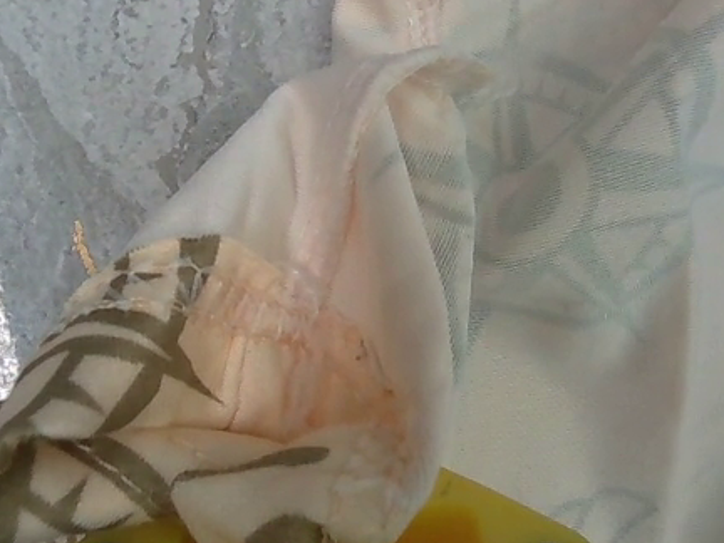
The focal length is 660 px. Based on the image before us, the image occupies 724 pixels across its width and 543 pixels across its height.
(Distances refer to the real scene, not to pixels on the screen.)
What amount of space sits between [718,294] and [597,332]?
0.093ft

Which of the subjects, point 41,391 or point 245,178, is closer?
point 41,391

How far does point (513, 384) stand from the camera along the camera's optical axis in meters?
0.14

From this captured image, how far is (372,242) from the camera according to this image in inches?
3.56

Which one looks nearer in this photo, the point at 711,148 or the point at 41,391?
the point at 41,391

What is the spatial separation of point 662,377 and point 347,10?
0.321 feet

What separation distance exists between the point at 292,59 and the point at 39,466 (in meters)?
0.08

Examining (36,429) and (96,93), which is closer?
(36,429)

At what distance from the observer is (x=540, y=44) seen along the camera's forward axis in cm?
12.7

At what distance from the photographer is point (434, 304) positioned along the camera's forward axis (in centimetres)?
8.4

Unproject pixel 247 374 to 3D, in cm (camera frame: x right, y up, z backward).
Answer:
(-1.4, -1.2, -8.0)

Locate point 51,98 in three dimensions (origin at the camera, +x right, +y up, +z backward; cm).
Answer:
(-5.5, 3.0, -11.0)

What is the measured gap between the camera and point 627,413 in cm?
14.2

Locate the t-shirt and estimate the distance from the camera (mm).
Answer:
[233,394], 79 mm

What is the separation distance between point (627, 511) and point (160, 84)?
12.9 cm

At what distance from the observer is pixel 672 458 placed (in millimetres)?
145

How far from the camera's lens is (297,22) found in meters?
0.12

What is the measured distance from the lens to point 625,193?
0.13 metres
